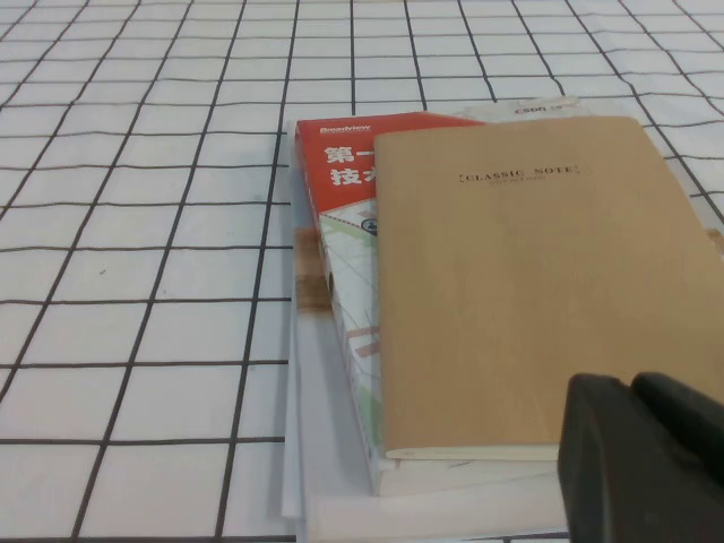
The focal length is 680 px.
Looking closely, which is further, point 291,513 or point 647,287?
point 647,287

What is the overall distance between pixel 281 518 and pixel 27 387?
0.124 m

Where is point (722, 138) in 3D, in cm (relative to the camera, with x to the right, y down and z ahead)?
(22.6, -8.8, 42.6)

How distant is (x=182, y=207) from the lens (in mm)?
377

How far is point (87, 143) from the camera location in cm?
43.2

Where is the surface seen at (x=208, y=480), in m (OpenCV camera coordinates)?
(-0.052, 0.072, 0.247)

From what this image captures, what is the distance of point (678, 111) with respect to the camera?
0.454 meters

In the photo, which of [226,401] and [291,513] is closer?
[291,513]

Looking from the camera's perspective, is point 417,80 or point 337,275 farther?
point 417,80

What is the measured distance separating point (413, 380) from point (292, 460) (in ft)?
0.172

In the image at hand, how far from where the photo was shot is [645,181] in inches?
12.81

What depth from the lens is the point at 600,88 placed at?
0.481 metres

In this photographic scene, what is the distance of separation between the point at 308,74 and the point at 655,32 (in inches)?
11.25

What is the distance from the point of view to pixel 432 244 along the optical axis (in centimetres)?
29.8

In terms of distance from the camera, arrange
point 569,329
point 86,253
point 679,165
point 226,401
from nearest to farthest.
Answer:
point 569,329, point 226,401, point 86,253, point 679,165

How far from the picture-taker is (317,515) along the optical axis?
22.5cm

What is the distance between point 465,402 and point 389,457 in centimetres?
3.2

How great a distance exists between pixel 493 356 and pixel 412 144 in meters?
0.161

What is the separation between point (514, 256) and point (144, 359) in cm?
16.3

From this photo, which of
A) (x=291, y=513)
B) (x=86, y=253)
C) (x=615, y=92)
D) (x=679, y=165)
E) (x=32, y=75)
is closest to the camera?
(x=291, y=513)

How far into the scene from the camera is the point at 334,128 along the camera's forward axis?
15.59 inches

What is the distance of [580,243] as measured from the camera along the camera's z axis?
0.292 metres

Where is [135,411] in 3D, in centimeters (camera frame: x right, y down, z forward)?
(-8.7, 5.1, 27.2)
